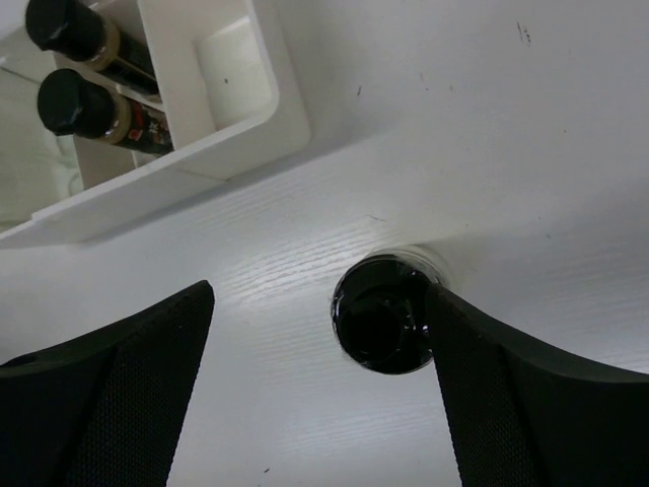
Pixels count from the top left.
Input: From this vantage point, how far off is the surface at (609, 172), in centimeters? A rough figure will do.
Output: around 25 centimeters
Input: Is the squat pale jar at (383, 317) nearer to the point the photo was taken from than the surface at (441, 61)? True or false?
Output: true
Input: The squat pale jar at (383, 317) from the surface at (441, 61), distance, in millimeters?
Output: around 210 millimeters
